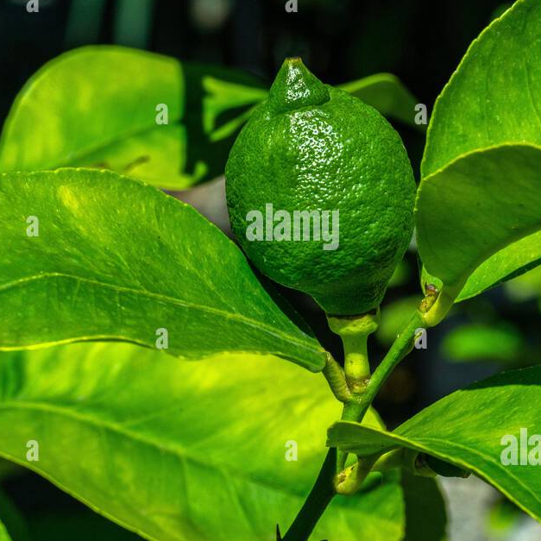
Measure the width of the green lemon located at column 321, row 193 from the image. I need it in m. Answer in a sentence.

The true width of the green lemon located at column 321, row 193 is 0.034m.

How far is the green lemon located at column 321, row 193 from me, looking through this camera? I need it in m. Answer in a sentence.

The green lemon located at column 321, row 193 has a depth from the camera of 0.307m.

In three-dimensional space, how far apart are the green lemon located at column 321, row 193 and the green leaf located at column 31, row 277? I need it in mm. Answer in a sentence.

Measured in 3D, the distance from the green lemon located at column 321, row 193 to the green leaf located at column 31, row 277 is 54mm.

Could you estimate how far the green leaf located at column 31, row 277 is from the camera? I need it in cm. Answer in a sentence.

The green leaf located at column 31, row 277 is at a depth of 30.5cm.

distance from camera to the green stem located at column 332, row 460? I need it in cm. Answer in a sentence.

The range from the camera to the green stem located at column 332, row 460 is 31.7cm.

